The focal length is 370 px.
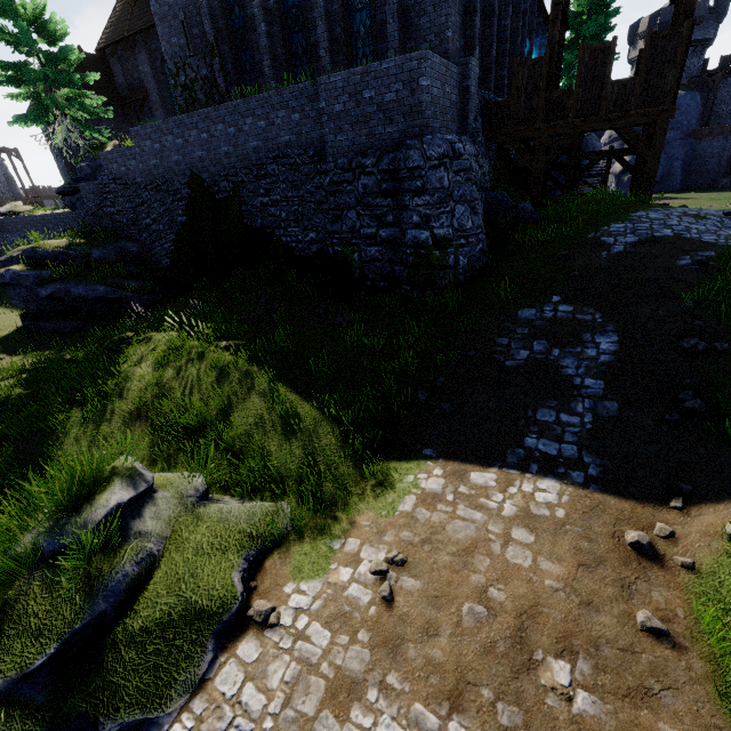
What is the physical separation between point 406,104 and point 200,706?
43.0 ft

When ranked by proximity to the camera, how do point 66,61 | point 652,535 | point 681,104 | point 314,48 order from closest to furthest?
point 652,535 → point 314,48 → point 66,61 → point 681,104

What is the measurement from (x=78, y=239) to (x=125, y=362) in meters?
11.9

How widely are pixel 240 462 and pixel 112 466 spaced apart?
2.10 m

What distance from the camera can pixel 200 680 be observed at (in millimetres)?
4430

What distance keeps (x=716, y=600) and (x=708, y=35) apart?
60882 millimetres

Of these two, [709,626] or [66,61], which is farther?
[66,61]

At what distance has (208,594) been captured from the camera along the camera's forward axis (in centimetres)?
494

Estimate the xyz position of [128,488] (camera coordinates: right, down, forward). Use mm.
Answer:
(-3789, 1963, 5844)

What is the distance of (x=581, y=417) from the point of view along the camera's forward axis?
21.7ft

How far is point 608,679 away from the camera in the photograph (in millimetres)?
3840

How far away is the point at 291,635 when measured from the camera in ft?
15.4

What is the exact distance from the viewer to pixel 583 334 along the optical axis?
7.96 m

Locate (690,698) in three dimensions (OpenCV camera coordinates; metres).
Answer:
(3.23, 3.31, 3.64)

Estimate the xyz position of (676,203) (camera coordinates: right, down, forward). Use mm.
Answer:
(28474, -14786, 33438)

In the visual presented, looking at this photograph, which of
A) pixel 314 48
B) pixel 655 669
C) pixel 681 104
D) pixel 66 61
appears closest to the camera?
pixel 655 669

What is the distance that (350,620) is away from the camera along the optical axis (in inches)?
186

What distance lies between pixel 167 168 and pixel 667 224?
61.2ft

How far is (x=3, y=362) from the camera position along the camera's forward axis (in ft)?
47.4

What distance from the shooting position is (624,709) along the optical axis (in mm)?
3645

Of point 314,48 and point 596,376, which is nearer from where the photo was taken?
point 596,376

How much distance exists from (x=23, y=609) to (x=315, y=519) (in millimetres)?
3868

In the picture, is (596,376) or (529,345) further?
(529,345)
